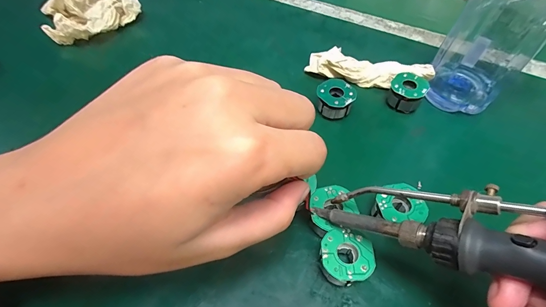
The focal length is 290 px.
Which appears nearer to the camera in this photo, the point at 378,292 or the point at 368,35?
the point at 378,292

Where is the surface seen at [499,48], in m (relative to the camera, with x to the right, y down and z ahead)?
(0.201, -0.092, 0.258)

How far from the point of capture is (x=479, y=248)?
10.8 centimetres

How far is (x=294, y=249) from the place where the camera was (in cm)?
18.7

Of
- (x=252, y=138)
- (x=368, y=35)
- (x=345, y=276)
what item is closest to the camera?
(x=252, y=138)

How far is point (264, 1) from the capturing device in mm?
369

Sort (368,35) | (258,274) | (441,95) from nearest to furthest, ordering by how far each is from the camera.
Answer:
(258,274)
(441,95)
(368,35)

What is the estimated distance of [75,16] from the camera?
0.336 meters

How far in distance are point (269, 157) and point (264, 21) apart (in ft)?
0.963

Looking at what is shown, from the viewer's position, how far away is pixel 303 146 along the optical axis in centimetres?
10.8

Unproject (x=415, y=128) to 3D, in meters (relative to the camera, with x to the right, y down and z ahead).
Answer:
(0.126, -0.022, 0.255)

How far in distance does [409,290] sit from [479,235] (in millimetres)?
82

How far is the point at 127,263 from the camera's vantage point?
9.9 centimetres

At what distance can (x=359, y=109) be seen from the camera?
0.266 meters

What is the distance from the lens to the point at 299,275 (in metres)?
0.177

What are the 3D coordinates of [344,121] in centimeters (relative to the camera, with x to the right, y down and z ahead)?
(6.3, -2.8, 25.6)

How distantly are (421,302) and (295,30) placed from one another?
290 millimetres

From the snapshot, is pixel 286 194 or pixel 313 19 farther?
pixel 313 19

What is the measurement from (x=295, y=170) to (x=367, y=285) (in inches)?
4.43

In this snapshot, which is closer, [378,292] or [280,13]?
[378,292]

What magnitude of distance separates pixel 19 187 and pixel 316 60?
0.800 feet

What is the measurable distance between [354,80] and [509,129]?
14.0cm

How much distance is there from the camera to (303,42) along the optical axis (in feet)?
1.074
